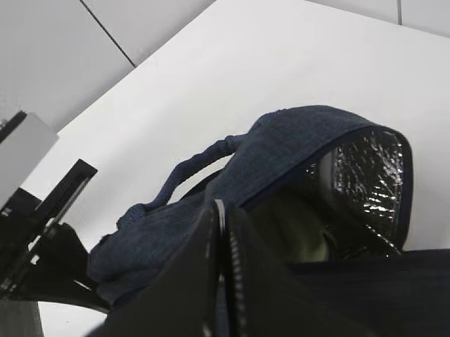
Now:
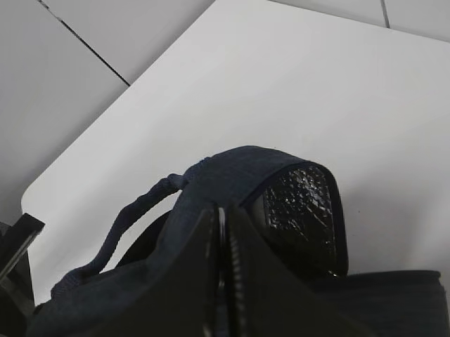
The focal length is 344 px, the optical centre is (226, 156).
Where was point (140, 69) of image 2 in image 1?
[148, 52]
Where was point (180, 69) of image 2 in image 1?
[190, 54]
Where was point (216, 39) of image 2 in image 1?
[228, 28]
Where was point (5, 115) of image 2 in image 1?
[11, 85]
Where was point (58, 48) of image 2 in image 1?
[70, 23]
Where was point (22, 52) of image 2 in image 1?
[35, 23]
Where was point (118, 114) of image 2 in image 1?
[124, 94]
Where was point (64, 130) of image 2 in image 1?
[67, 106]
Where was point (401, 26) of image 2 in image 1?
[414, 24]
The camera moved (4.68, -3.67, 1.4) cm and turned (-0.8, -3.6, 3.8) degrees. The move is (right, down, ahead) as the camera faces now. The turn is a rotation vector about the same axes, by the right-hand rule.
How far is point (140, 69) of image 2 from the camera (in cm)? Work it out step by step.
Same point in image 1: (148, 52)
Lens distortion: small
Corrected for the turn = (148, 52) rotated by (0.8, 3.6, -3.8) degrees = (163, 53)
Disparity in x = 163 - 140 = 23 px
Pixels from centre = 163 - 226 = -63 px
Depth = (focal length * move right - pixels from centre * move ahead) / disparity = (344 * 4.68 - (-63) * 1.4) / 23 = (1609.92 - (-88.2)) / 23 = 1698.12 / 23 = 73.8 cm
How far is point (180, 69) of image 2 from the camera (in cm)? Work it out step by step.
Same point in image 1: (190, 54)
Lens distortion: small
Corrected for the turn = (190, 54) rotated by (0.8, 3.6, -3.8) degrees = (205, 51)
Disparity in x = 205 - 180 = 25 px
Pixels from centre = 205 - 226 = -21 px
Depth = (focal length * move right - pixels from centre * move ahead) / disparity = (344 * 4.68 - (-21) * 1.4) / 25 = (1609.92 - (-29.4)) / 25 = 1639.32 / 25 = 65.6 cm
